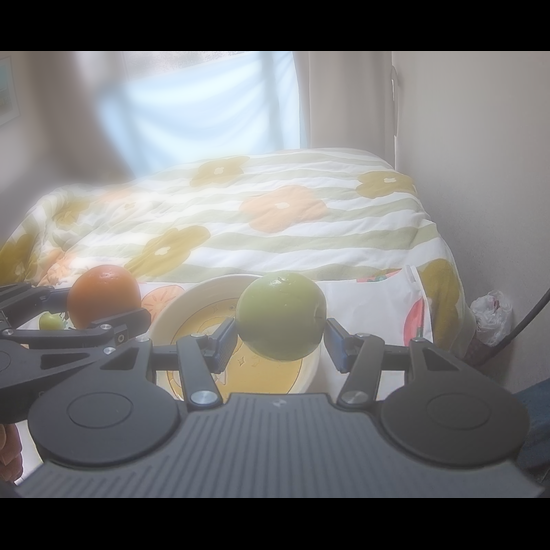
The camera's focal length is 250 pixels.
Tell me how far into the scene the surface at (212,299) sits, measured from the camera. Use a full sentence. From the viewpoint of this photo, the surface at (212,299) is 33.0 cm away.
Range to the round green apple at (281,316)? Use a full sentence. The round green apple at (281,316) lies at roughly 11.9 cm from the camera.
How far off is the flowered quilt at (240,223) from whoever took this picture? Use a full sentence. Looking through the camera, the flowered quilt at (240,223) is about 79.1 cm away.
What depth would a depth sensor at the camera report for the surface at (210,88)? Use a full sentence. Looking through the camera, the surface at (210,88) is about 120.7 cm away.
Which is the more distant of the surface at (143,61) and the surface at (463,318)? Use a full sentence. In terms of distance to the camera, between the surface at (143,61) and the surface at (463,318) the larger belongs to the surface at (143,61).
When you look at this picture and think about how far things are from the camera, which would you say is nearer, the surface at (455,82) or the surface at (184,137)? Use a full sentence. When the surface at (455,82) and the surface at (184,137) are compared by distance to the camera, the closer is the surface at (455,82).
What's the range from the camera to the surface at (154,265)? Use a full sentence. Along the camera's viewing axis, the surface at (154,265) is 69.8 cm out.
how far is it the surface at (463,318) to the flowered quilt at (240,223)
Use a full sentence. The segment joining the surface at (463,318) and the flowered quilt at (240,223) has a length of 69.1 cm.
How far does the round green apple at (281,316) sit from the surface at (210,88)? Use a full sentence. The Euclidean distance from the surface at (210,88) to the round green apple at (281,316) measures 155.3 cm.
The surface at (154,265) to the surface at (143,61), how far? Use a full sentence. The surface at (143,61) lies at a distance from the surface at (154,265) of about 138.0 cm.
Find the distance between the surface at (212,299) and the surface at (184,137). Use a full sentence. The distance of the surface at (212,299) from the surface at (184,137) is about 144.2 cm.
